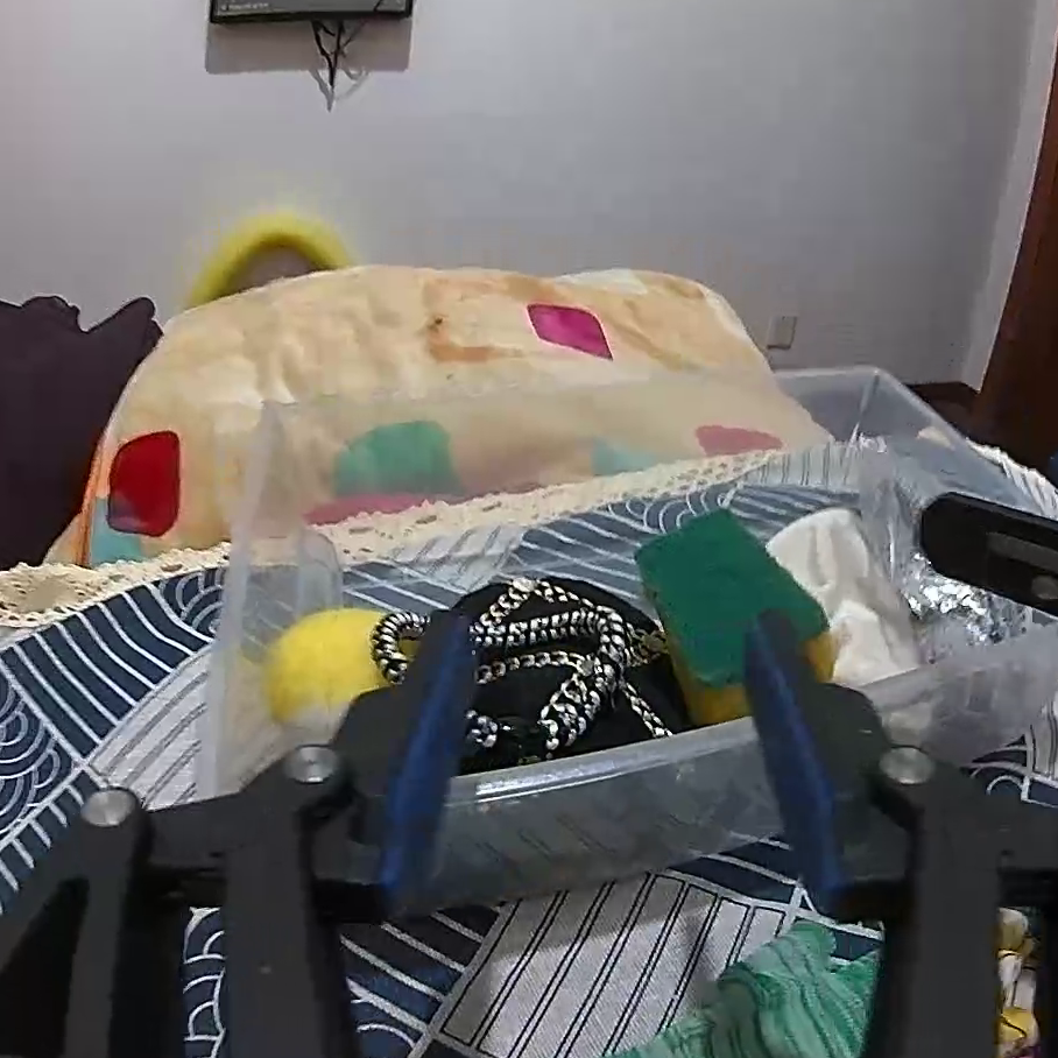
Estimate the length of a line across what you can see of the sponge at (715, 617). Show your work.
True span ~ 3.8 cm
Opposite edges: (665, 635), (800, 588)
Span in pixels = sqrt((800 - 665)**2 + (635 - 588)**2) = 143 px
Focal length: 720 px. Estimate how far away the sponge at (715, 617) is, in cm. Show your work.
Distance = focal length * true span / span in pixels = 720 * 3.8 / 143 = 19.1 cm
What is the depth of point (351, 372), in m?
0.63
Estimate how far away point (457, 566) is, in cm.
28.8
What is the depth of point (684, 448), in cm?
30.4
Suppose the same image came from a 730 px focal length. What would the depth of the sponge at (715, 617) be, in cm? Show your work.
Distance = focal length * true span / span in pixels = 730 * 3.8 / 143 = 19.4 cm
